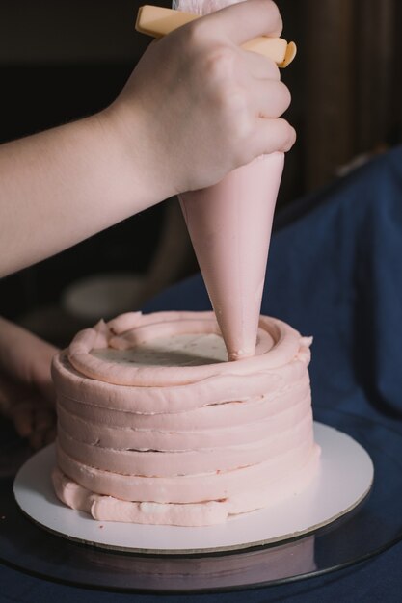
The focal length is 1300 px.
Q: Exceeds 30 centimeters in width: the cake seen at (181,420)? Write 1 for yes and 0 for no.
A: 0
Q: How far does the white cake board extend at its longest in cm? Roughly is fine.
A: 23
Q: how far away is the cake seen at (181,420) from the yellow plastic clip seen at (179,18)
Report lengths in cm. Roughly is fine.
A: 26
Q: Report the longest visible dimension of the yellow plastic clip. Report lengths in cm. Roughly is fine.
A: 10
